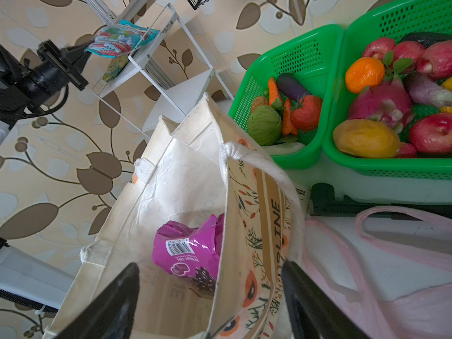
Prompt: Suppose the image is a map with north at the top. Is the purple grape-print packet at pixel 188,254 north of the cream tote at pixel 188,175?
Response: no

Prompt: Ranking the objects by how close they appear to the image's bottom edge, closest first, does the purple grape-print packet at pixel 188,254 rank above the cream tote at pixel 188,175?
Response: yes

